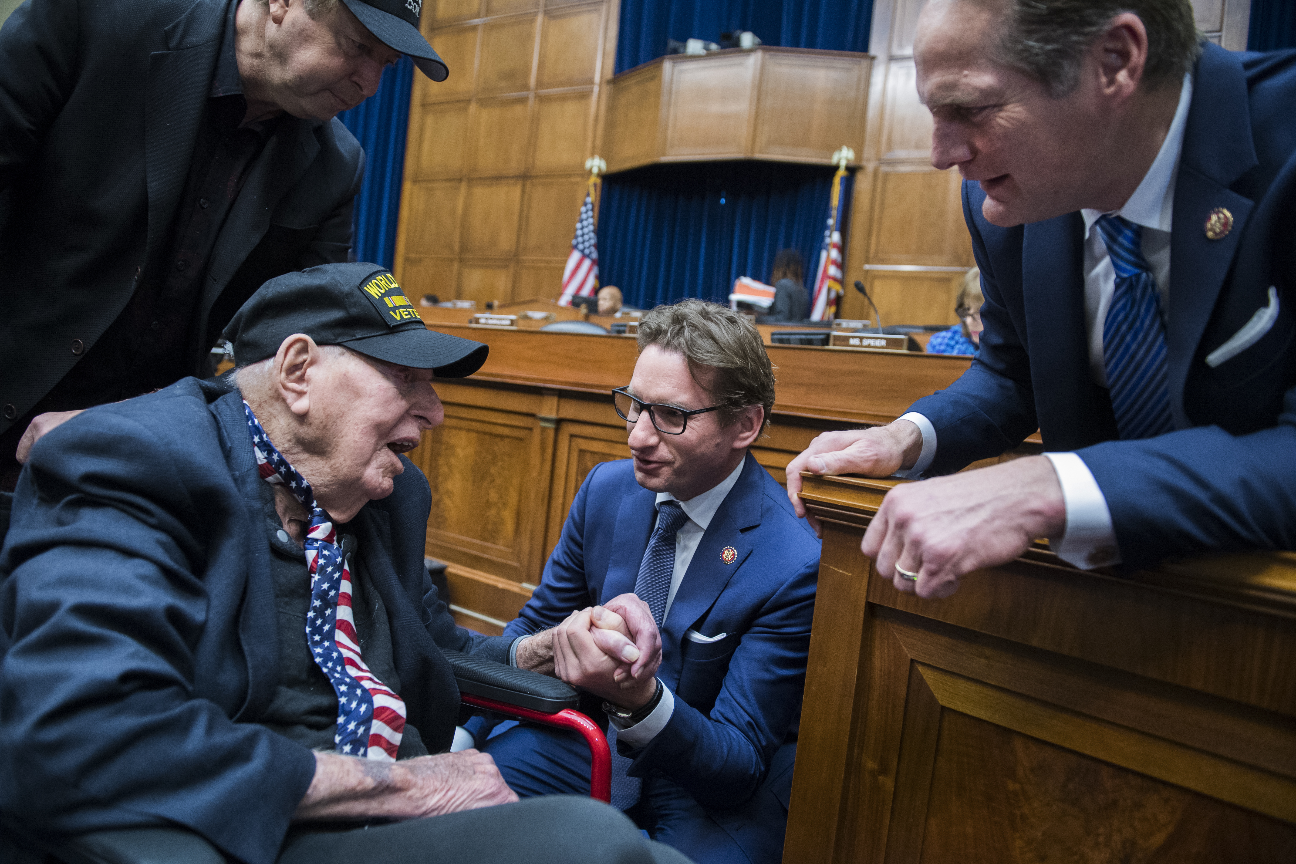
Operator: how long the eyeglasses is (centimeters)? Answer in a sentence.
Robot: I'd say 15.3 cm.
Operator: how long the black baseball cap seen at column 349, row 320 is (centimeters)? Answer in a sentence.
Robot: I'd say 27.1 cm.
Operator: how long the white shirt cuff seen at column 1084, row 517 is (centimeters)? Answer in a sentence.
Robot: I'd say 9.0 cm.
